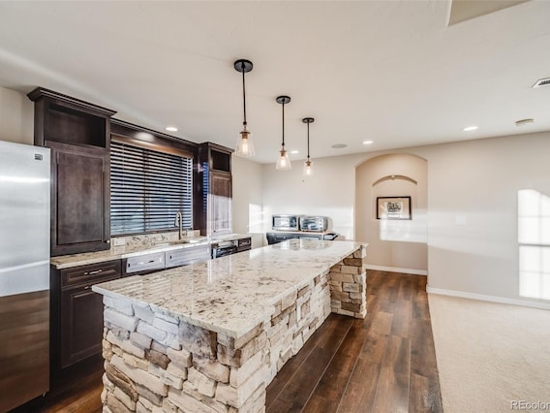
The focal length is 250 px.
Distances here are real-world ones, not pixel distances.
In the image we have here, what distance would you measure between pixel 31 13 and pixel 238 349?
2.04m

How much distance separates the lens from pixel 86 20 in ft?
4.53

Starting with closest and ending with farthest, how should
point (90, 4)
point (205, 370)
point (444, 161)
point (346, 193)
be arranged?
point (205, 370) → point (90, 4) → point (444, 161) → point (346, 193)

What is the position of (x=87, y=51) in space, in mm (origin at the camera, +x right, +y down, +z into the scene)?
(-1279, -1051, 1653)

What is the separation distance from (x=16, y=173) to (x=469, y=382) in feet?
12.2

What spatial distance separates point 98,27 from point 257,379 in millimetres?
2061

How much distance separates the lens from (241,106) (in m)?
2.62

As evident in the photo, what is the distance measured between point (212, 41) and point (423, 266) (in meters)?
5.55

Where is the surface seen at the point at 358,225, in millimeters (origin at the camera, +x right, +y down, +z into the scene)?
(1888, 432, 5834)

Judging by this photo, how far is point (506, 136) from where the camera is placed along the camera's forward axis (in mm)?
3894

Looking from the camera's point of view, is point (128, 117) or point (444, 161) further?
point (444, 161)

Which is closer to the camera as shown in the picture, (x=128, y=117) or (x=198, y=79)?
(x=198, y=79)

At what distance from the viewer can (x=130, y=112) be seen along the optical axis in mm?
2698

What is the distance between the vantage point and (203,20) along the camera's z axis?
141 centimetres

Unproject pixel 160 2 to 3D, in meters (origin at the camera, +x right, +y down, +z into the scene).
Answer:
(-0.60, -1.06, 1.28)

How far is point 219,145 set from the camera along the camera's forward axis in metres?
4.19

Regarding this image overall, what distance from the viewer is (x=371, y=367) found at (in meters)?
2.22

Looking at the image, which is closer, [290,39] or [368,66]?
[290,39]

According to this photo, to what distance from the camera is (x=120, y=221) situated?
3026 mm

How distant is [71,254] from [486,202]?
5.42 meters

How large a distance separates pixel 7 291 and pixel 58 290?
359 mm

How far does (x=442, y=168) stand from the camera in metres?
4.30

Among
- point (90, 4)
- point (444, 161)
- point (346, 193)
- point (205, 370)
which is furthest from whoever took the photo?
point (346, 193)
